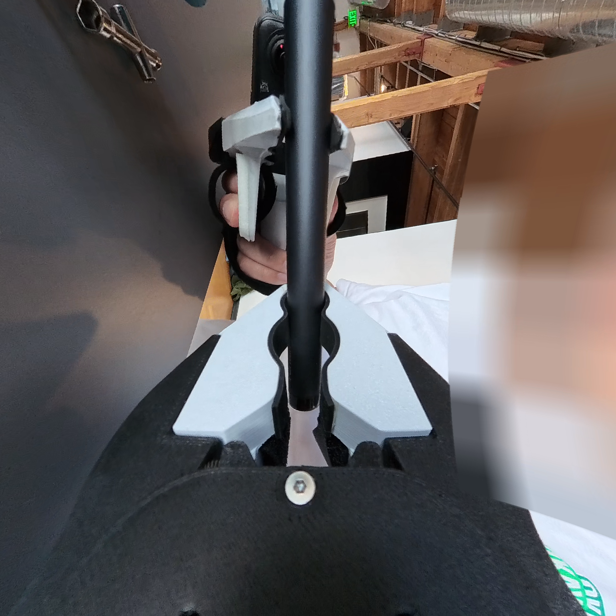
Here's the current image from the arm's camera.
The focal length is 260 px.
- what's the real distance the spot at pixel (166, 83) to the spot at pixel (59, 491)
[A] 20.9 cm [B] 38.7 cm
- A
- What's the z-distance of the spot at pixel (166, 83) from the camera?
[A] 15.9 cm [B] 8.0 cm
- A
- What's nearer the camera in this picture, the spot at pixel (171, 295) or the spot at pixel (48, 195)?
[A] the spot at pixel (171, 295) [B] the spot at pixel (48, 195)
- B
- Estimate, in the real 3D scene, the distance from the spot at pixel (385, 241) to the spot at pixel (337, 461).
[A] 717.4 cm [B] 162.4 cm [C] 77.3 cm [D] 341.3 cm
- D
